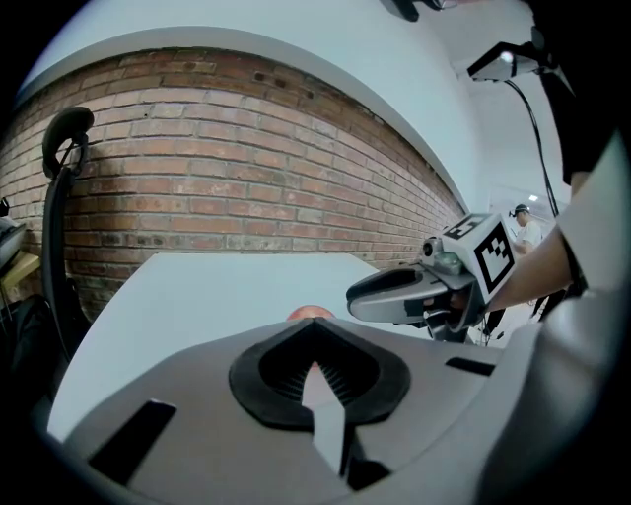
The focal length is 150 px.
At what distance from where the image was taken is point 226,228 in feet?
1.482

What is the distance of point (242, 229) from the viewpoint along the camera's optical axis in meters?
0.478

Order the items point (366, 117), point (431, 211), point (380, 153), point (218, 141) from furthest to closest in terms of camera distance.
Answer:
point (431, 211) → point (380, 153) → point (366, 117) → point (218, 141)

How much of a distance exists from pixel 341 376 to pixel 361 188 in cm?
72.0

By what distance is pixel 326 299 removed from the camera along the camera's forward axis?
0.369 m

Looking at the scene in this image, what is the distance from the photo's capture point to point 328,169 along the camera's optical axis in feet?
1.801

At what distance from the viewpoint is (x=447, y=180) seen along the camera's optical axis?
958 mm

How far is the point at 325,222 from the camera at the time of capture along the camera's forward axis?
0.627 meters

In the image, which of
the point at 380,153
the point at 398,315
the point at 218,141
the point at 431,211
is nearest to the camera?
the point at 398,315

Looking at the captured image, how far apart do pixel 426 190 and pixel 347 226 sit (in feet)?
2.803

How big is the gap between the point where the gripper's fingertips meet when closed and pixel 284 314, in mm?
206

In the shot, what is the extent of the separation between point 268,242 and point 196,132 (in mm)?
439

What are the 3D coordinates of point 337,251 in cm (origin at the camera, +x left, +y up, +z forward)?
(-11.2, -0.2, 71.1)

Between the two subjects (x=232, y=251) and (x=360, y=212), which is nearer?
(x=232, y=251)

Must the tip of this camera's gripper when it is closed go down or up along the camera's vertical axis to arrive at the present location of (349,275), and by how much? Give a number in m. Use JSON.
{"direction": "down", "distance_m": 0.036}

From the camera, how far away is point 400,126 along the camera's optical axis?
1.757 ft

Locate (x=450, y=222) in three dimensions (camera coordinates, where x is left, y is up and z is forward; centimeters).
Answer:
(-172.9, 36.1, 149.7)

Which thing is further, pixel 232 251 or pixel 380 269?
pixel 380 269

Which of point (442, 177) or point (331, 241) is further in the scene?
point (442, 177)

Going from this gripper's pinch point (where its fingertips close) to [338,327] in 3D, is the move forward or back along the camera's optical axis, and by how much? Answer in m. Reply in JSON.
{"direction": "back", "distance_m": 0.022}

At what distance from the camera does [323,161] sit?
20.78 inches

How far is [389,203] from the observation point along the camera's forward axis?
78.7cm

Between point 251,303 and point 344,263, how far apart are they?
41.4 centimetres

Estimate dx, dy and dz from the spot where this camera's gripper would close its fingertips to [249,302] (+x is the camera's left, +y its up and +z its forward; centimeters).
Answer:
(14.6, -5.8, 18.5)

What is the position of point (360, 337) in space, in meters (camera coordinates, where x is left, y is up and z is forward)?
(-0.026, -0.049, 0.074)

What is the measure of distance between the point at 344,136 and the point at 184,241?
71.9 centimetres

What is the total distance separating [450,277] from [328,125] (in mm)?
638
